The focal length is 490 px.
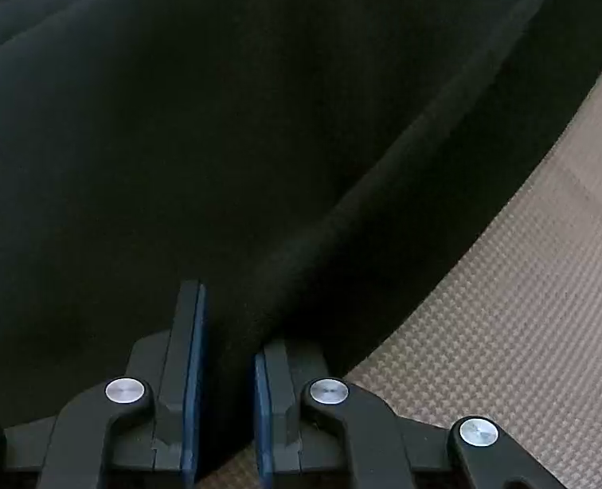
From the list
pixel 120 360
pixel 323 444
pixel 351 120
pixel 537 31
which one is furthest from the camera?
pixel 537 31

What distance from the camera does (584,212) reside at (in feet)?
0.60

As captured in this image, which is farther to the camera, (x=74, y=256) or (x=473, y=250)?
(x=473, y=250)

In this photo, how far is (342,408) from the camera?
80 millimetres

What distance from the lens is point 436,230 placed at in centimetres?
16.1

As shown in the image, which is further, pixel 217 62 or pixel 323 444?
pixel 217 62

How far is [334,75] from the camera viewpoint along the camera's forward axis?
16.3 cm

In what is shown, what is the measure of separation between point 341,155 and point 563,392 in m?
0.12

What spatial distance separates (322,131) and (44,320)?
105 mm

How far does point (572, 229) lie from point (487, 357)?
0.226 feet

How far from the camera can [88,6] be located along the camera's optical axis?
15.7cm

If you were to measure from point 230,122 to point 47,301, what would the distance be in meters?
0.08

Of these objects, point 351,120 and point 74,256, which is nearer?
point 74,256

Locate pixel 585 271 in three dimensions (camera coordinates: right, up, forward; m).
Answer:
(0.115, -0.015, 0.173)

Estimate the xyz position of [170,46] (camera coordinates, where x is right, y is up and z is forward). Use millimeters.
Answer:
(-46, 70, 159)

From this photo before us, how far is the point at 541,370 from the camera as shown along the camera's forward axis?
156 millimetres

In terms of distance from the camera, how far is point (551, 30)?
21.5 centimetres

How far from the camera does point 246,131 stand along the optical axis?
156 mm

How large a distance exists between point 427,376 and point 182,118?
0.377ft

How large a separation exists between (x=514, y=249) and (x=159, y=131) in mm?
133

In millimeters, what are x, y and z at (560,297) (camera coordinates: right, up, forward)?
(99, -23, 167)

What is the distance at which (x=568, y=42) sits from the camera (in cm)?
21.5

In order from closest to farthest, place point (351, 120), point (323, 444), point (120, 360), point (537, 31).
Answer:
1. point (323, 444)
2. point (120, 360)
3. point (351, 120)
4. point (537, 31)
